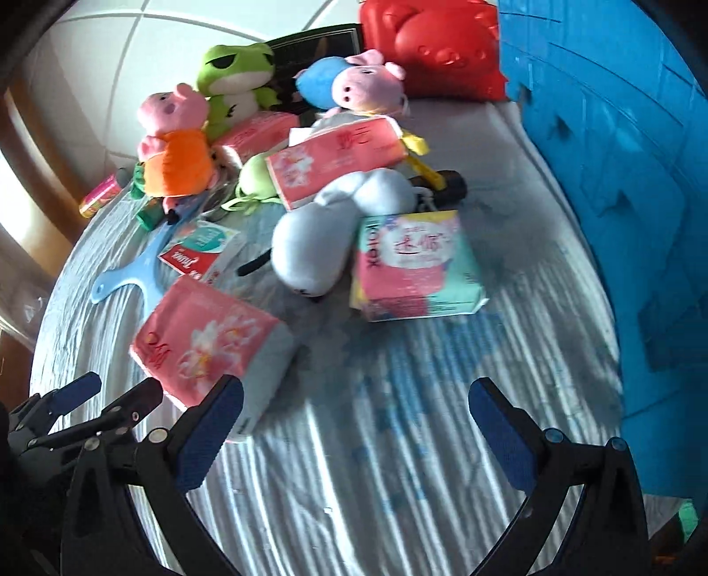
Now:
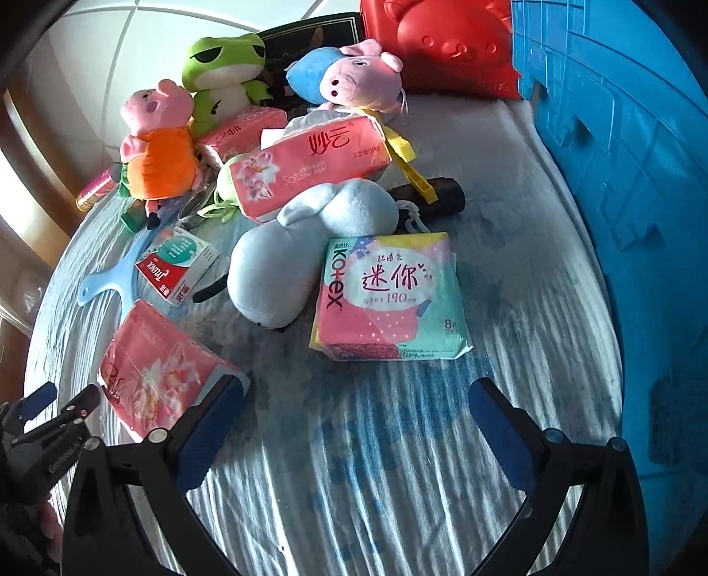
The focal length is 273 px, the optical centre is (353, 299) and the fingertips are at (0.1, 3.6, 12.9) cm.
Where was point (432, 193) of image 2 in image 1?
[441, 181]
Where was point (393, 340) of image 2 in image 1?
[425, 291]
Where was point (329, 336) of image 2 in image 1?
[371, 291]
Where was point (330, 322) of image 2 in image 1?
[371, 281]
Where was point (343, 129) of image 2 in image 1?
[365, 128]
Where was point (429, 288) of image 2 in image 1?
[450, 250]
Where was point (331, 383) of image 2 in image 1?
[368, 343]
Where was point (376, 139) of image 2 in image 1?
[395, 137]
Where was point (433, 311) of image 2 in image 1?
[456, 266]
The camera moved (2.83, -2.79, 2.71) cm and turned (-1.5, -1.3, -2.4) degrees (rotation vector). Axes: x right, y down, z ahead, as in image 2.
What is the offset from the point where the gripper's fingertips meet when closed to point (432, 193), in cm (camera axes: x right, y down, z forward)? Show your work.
Same point in image 1: (441, 181)
Lens distortion: too large to triangulate
Depth by eye ≈ 18.5 cm
Right of the camera ≈ 5.8 cm
Down from the camera ≈ -7.9 cm
Offset = (right, down, depth) − fingertips = (5.8, -7.9, 18.5) − (0.1, 3.6, 12.9) = (5.7, -11.5, 5.6) cm
Between the fingers? no
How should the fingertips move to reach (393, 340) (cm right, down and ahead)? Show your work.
Same point in image 1: (425, 291)
Lens distortion: small
Without the rotation = (425, 291) rotated by (1.5, 1.3, 2.4) degrees = (432, 287)
Disparity in y = 287 − 340 = -53 px
Pixels from centre = 287 − 299 = -12 px
Depth = (focal length × move down − pixels from centre × move ahead) ÷ disparity = (273 × (-2.79) − (-12) × 2.71) ÷ (-53) = (-761.67 − (-32.52)) ÷ (-53) = -729.15 ÷ (-53) = 13.8 cm
Right of the camera = (x − centre x) × depth ÷ focal length = (393 − 353) × 13.8 ÷ 273 = 2.0 cm
Down from the camera = (y − centre y) × depth ÷ focal length = (340 − 299) × 13.8 ÷ 273 = 2.1 cm
Offset = (right, down, depth) − fingertips = (2.0, 2.1, 13.8) − (0.1, 3.6, 12.9) = (1.9, -1.5, 0.9) cm
Between the fingers? maybe
